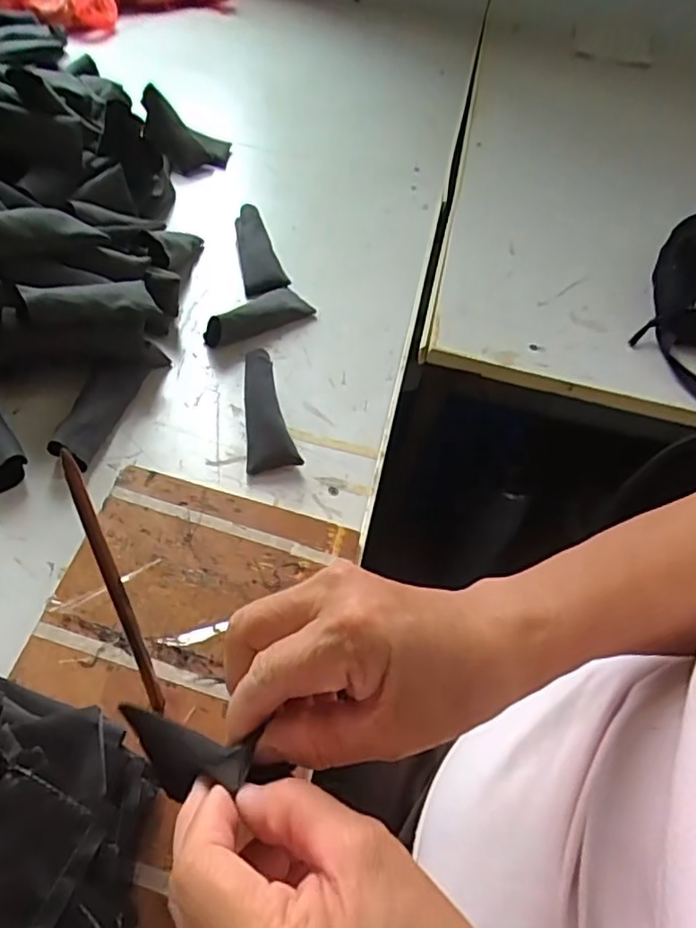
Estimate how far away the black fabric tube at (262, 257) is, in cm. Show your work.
Edge pixels: (242, 205), (269, 291)
True size ≈ 8.7 cm
Size in pixels = sqrt((269 - 242)^2 + (291 - 205)^2) = 90 px
Focal length ≈ 640 px
Distance from the camera = focal length * true size / size in pixels = 640 * 8.7 / 90 = 61.9 cm
